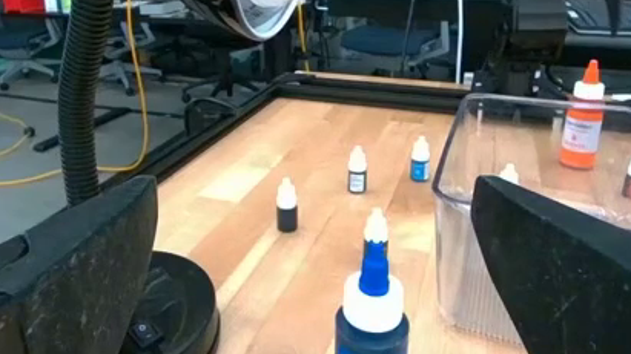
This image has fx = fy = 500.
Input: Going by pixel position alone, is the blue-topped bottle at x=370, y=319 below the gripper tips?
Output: Yes.
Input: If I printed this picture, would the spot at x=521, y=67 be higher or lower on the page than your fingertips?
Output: Higher.
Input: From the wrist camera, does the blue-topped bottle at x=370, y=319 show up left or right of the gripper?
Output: Right.
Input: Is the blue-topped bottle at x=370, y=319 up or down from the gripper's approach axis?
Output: Down.
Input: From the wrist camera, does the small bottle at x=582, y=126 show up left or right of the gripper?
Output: Right.
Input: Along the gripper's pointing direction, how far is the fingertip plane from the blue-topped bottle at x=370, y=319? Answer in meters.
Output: 0.08 m.
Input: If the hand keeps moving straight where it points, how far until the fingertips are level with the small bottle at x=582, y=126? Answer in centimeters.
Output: 32 cm.
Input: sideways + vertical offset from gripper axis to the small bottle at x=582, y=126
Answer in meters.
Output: 0.27 m to the right, 0.11 m down.
